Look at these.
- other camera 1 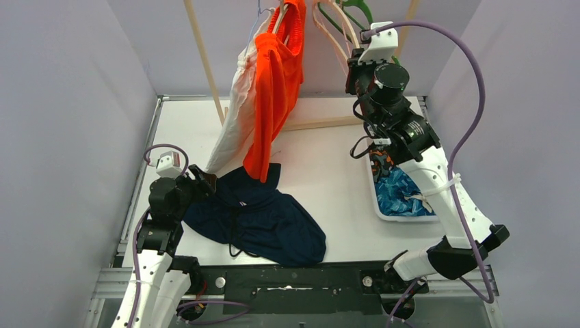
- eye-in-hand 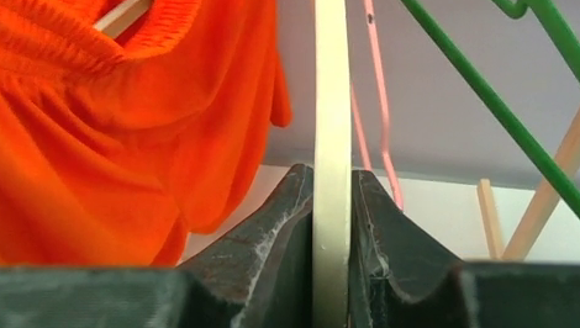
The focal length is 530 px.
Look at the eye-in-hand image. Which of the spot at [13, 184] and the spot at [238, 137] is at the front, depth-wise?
spot at [13, 184]
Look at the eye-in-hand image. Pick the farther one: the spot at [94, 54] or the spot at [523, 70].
spot at [523, 70]
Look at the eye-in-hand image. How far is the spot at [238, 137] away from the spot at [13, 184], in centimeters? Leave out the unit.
25.6
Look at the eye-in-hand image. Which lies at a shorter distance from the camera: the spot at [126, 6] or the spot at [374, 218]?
spot at [374, 218]
